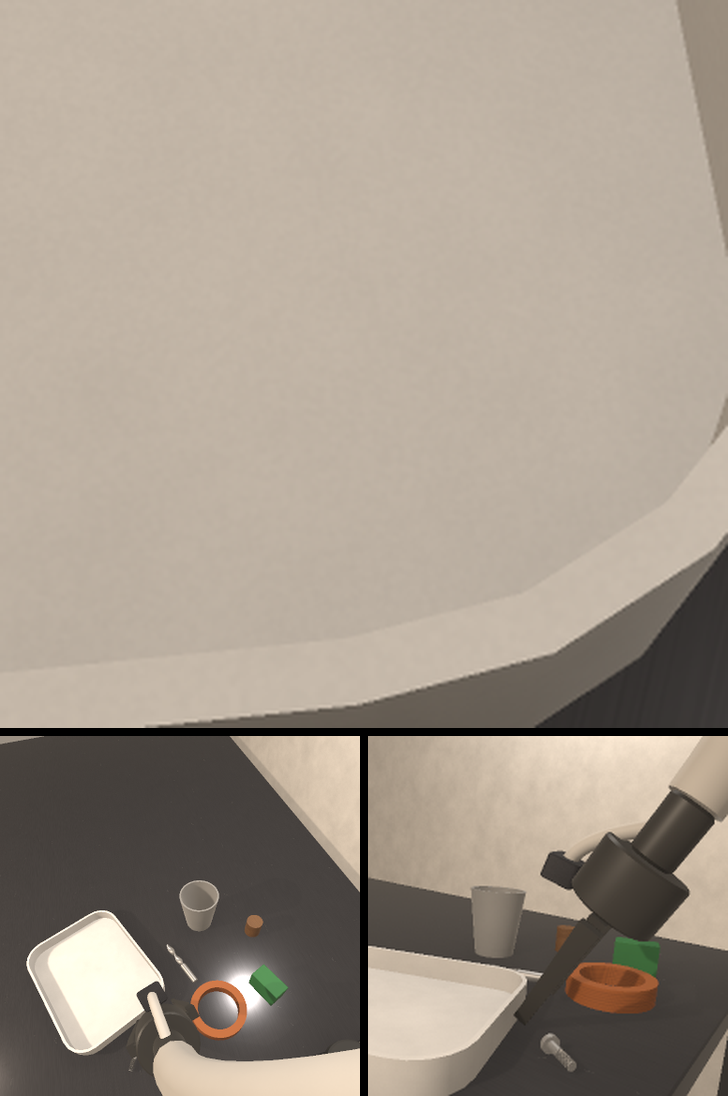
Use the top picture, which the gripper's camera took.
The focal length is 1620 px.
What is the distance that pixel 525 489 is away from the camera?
5.29 inches

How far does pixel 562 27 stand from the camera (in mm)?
154

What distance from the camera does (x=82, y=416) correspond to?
5.37 inches

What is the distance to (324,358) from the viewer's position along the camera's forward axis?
0.139m

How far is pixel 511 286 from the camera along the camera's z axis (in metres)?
0.142
